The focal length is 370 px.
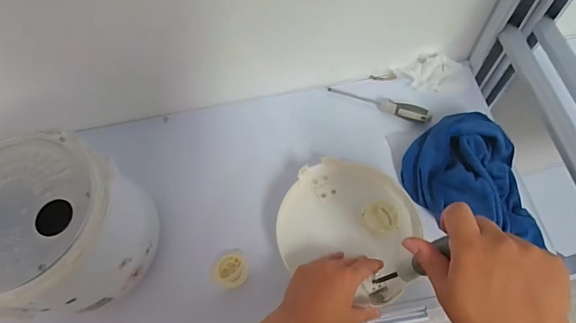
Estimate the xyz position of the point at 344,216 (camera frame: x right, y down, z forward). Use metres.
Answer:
(0.085, 0.083, 0.557)

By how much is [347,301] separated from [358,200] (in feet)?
0.581

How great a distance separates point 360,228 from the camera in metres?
0.550

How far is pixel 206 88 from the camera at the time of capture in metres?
0.719

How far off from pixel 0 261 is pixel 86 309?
0.442 ft

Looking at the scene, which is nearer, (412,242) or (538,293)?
(538,293)

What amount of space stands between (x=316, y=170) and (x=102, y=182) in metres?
0.293

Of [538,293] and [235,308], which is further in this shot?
[235,308]

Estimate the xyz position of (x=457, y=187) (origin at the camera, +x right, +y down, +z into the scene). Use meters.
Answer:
(0.247, 0.038, 0.535)

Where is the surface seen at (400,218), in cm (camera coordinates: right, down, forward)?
(17.0, 8.6, 55.5)

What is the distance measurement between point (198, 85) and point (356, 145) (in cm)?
31.5

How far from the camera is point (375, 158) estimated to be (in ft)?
2.072

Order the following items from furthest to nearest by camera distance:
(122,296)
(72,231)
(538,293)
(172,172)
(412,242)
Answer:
(172,172), (122,296), (72,231), (412,242), (538,293)

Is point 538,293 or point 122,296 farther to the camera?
point 122,296

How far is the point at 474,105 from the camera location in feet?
2.170

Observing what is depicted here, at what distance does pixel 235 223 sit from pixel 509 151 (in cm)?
47.9

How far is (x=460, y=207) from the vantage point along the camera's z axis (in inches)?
12.37

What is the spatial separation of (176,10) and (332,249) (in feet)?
1.571

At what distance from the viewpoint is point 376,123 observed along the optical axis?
2.145ft

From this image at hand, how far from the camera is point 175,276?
668mm

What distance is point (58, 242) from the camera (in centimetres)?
41.0

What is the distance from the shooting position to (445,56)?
660 millimetres

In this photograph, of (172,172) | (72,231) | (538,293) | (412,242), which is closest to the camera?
(538,293)
